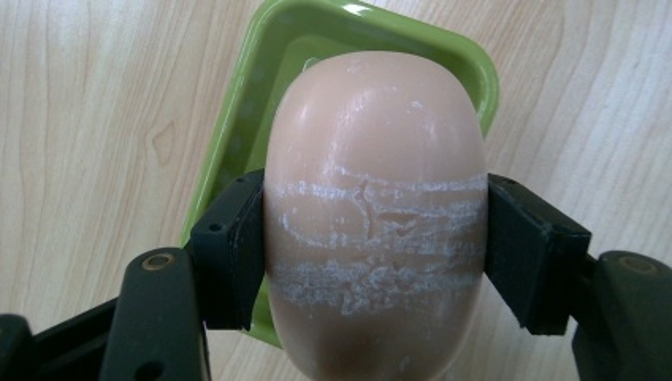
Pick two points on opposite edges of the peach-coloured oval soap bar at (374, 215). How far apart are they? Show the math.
Real size ≈ 5.3 cm
Endpoints: (265, 215), (485, 215)
Apparent size = 485 - 265 = 220 px
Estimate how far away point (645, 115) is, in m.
0.14
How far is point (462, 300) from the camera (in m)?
0.08
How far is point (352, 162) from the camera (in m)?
0.07
